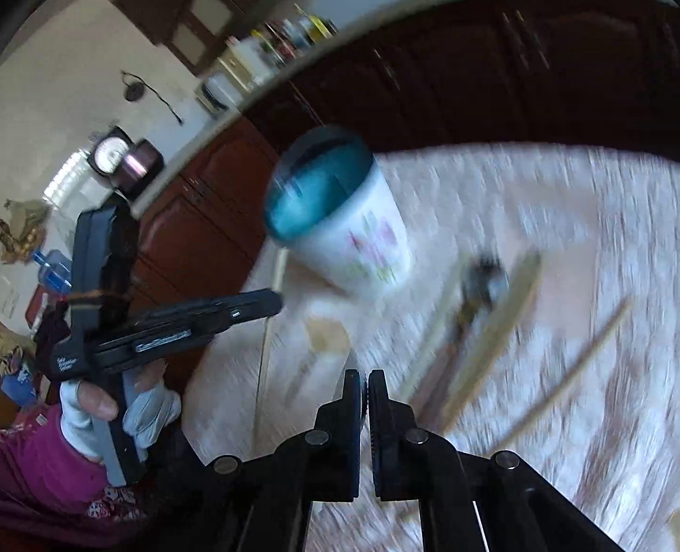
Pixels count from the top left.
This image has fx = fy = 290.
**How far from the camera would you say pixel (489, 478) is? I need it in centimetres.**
5.6

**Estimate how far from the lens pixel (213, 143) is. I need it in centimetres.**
112.3

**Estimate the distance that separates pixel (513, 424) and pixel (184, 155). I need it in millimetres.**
1332

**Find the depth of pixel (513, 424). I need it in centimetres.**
14.2

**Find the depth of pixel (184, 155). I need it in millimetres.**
1039

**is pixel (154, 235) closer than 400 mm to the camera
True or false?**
false

